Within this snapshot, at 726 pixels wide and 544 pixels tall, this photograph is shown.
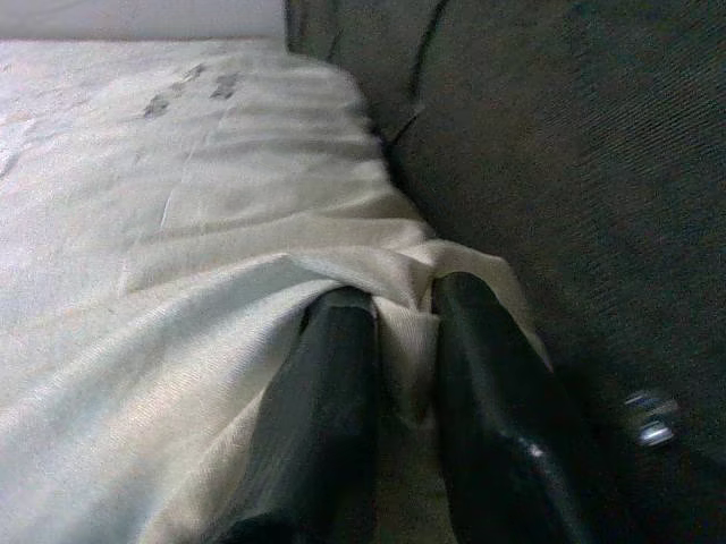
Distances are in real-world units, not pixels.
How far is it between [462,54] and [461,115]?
0.090 feet

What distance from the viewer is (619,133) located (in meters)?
0.136

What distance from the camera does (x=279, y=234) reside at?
16.2cm

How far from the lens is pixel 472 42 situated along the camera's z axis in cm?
21.0

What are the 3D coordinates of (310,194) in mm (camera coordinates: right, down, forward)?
(-23, -32, 201)

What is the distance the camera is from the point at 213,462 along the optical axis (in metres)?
0.072

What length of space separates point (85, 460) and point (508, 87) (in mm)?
185

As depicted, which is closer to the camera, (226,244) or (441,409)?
(441,409)

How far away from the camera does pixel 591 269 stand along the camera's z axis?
15.4 centimetres

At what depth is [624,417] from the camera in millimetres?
146

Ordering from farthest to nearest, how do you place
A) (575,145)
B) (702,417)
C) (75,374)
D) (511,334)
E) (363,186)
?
(363,186)
(575,145)
(702,417)
(75,374)
(511,334)

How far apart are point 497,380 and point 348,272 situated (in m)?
0.037

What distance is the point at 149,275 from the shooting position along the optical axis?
140 millimetres

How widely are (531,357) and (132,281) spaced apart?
11.8cm

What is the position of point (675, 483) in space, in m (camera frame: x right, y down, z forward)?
(0.089, 0.062, 0.132)

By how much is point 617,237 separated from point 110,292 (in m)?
0.153

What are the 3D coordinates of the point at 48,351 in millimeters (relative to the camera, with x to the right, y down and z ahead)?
(-75, 20, 109)

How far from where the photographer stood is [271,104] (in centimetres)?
30.2

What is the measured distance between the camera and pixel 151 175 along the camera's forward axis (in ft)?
0.702

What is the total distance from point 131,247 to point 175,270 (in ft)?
0.087

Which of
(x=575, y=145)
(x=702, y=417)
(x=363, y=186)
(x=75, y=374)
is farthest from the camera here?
(x=363, y=186)

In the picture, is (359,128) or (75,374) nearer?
(75,374)

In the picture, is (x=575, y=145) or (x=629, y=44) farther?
(x=575, y=145)
